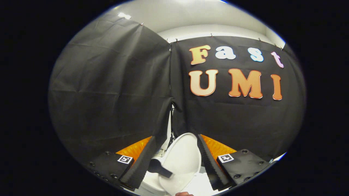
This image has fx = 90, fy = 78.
Distance to the spot at (192,88) exceeds distance to the spot at (242,106) by how much? Round it. Tell me briefly. The spot at (192,88) is farther by 0.30 metres.
Which is more close to camera, the spot at (217,102) or the spot at (135,67)? Tell me briefly. Should be the spot at (135,67).
How far away from the viewer does the spot at (244,131) sit? Round it. Tell me briefly. The camera is 0.64 metres from the spot at (244,131).
Can you tell me whether the spot at (175,81) or the spot at (225,59) is closer to the camera? Tell me briefly. The closer one is the spot at (225,59).
Give an estimate of the distance between the spot at (135,67) and the spot at (192,88). Round it. Tell me briefly. Straight line: 0.67 metres.
